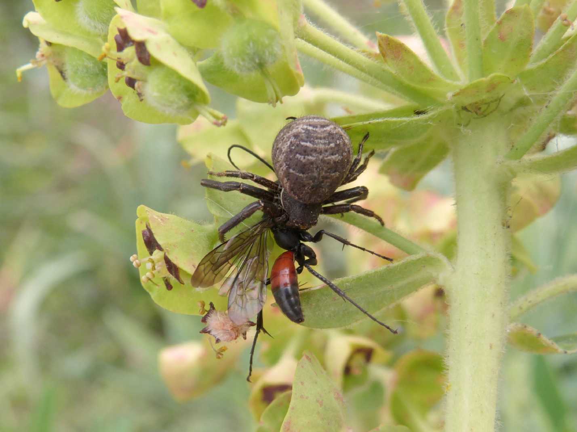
1. How long is it, the green leaf @ (369, 291)?
0.012m.
2. How far does the green plant stem @ (362, 64) lie from the point of view of this shot?
[A] 0.125m
[B] 0.027m
[C] 0.045m
[D] 0.075m
[D] 0.075m
3. Depth to the green leaf @ (369, 291), please.
[A] 0.021m
[B] 0.077m
[C] 0.040m
[B] 0.077m
4. What's the depth to the green unripe fruit @ (250, 46)?
[A] 0.049m
[B] 0.070m
[C] 0.101m
[D] 0.034m
[B] 0.070m
